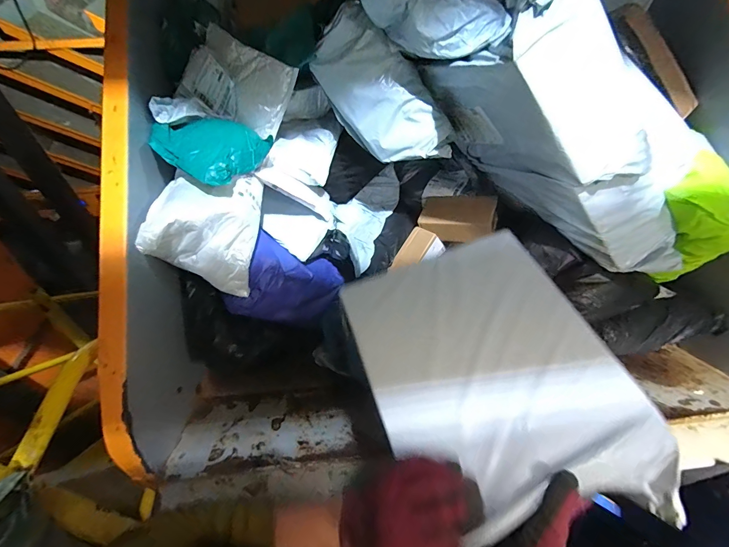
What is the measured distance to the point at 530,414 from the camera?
37.4 centimetres

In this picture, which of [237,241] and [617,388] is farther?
[237,241]

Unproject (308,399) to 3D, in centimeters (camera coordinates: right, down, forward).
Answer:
(-11.0, 24.1, 67.6)

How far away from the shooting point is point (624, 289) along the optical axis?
0.611m

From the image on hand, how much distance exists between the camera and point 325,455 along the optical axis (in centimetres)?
53.4

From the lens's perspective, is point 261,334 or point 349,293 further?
point 261,334

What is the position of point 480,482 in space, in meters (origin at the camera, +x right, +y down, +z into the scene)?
(0.110, 0.202, 0.344)

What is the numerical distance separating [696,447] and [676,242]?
320 millimetres

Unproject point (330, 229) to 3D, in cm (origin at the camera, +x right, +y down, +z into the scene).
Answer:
(-6.2, -7.7, 61.7)

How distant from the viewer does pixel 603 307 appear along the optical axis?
60.8 cm

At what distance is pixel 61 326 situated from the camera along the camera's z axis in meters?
1.414

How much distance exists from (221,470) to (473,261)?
1.558 ft

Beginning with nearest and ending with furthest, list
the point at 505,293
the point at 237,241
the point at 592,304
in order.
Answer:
the point at 505,293
the point at 237,241
the point at 592,304

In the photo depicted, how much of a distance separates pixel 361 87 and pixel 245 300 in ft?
1.257

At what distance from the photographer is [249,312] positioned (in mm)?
559

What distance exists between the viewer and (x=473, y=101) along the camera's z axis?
0.527 metres

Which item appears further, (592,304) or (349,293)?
(592,304)

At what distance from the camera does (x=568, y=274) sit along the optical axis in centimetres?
61.2

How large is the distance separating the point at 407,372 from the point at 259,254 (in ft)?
0.996

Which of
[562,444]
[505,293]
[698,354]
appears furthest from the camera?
[698,354]

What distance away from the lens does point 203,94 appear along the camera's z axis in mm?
580

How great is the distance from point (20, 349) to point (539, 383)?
1787 millimetres

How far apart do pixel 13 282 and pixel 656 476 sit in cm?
190.4
